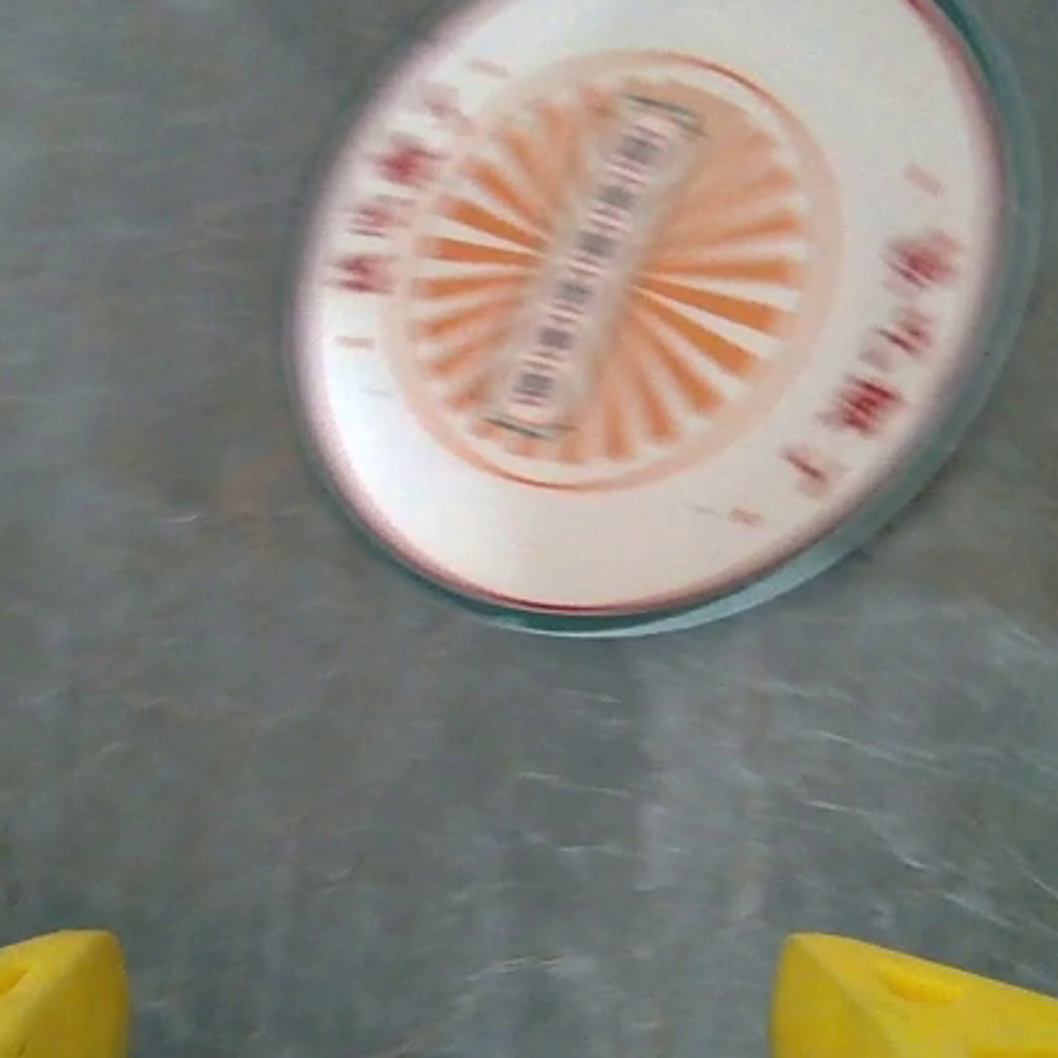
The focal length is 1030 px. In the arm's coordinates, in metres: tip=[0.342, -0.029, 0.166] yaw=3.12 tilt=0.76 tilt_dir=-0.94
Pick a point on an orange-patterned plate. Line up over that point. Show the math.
Orange-patterned plate: pixel (648, 278)
Where the gripper would land: (798, 836)
Gap right in the image ≈ -0.029 m
Gap up in the image ≈ 0.132 m
Image right, in the arm's axes = (cos(yaw), sin(yaw)) = (cos(3.12), sin(3.12)) = (-1.000, 0.022)
Image up, in the arm's axes = (-sin(yaw), cos(yaw)) = (-0.022, -1.000)
Move = gap right × image right + gap up × image up = -0.029 × (-1.000, 0.022) + 0.132 × (-0.022, -1.000) = (0.026, -0.133) m
Target = tip + move = (0.342, -0.029) + (0.026, -0.133) = (0.368, -0.162) m
Distance to move = √(0.026² + (-0.133)²) = 0.136 m
Lined up to begin with (within 0.02 m)? 0.136 ≥ 0.02, so no
